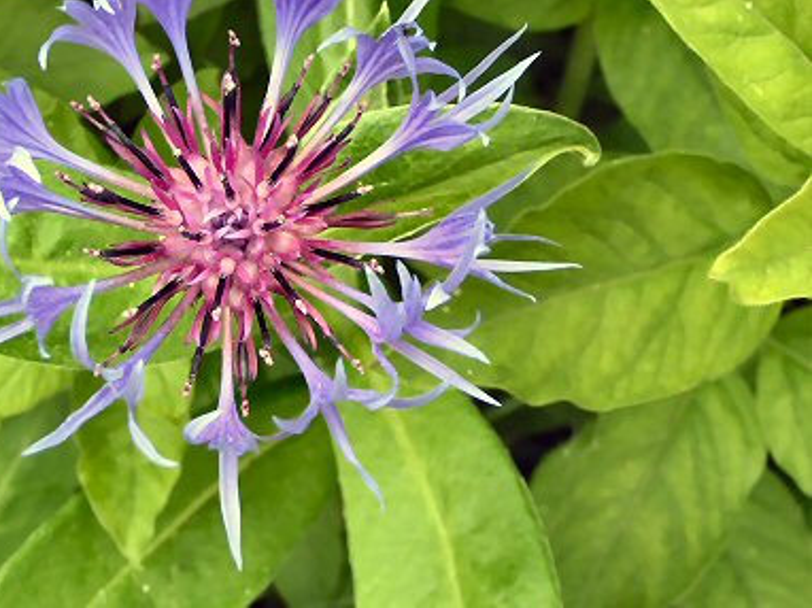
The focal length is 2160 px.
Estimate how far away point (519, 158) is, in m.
0.175
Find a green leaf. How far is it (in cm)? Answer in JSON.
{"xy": [623, 285], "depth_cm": 18.7}
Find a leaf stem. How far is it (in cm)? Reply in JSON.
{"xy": [579, 71], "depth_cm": 22.9}
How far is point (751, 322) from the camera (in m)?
0.186
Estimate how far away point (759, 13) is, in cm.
16.9
